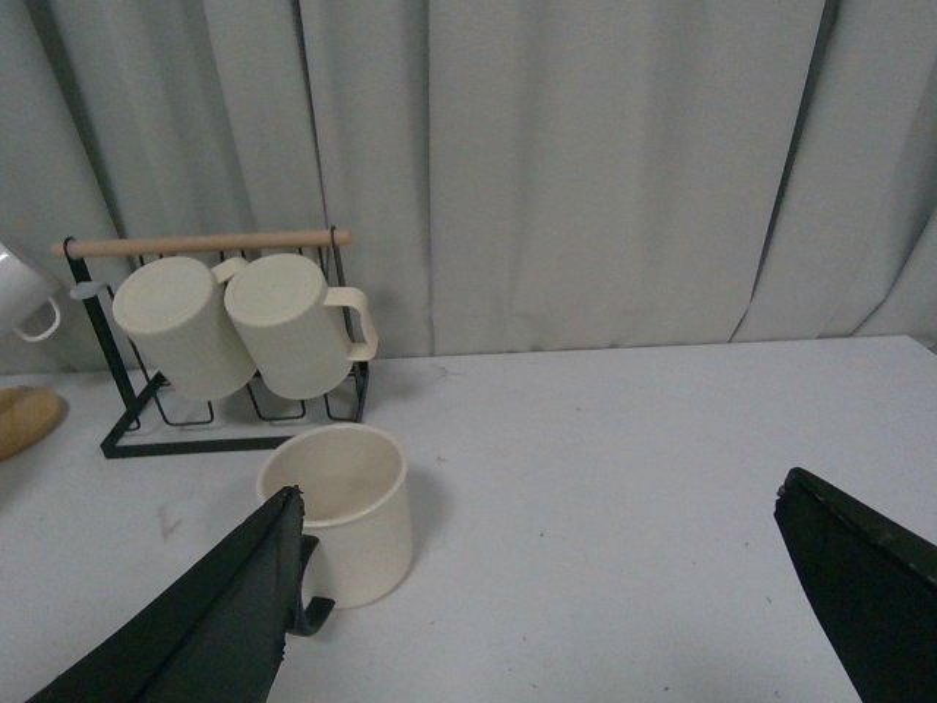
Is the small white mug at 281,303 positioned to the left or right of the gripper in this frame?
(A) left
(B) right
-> (A)
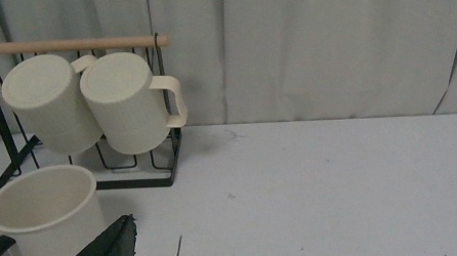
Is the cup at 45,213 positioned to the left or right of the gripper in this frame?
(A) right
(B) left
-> (B)
